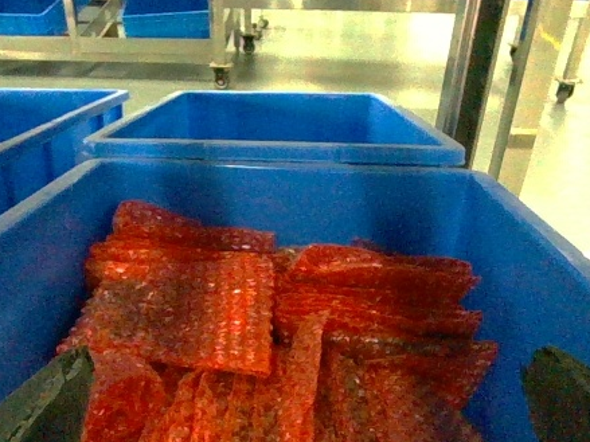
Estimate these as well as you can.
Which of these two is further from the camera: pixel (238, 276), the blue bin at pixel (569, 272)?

pixel (238, 276)

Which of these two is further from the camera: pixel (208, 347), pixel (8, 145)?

pixel (8, 145)

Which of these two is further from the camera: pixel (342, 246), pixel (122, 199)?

pixel (122, 199)

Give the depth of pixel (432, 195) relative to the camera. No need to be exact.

approx. 492 mm

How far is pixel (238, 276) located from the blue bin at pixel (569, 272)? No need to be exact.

approx. 212 mm

